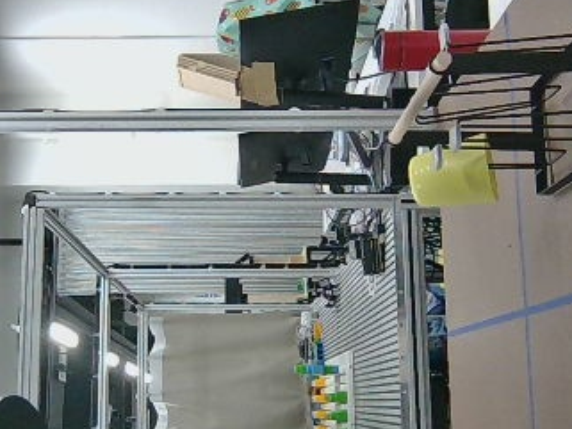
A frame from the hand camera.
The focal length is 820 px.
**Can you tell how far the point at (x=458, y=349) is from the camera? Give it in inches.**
The depth of the point at (x=458, y=349) is 53.8 in.

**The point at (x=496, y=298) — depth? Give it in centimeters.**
From the viewpoint of this photo, the point at (x=496, y=298) is 117.2 cm away.

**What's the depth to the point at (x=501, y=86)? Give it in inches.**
Relative to the camera, the point at (x=501, y=86) sits at a depth of 45.0 in.

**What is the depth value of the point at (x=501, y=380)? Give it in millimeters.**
Relative to the camera, the point at (x=501, y=380) sits at a depth of 1144 mm.

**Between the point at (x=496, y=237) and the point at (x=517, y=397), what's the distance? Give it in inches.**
The actual distance between the point at (x=496, y=237) and the point at (x=517, y=397) is close to 8.9 in.

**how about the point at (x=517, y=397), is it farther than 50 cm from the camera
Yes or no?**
Yes.

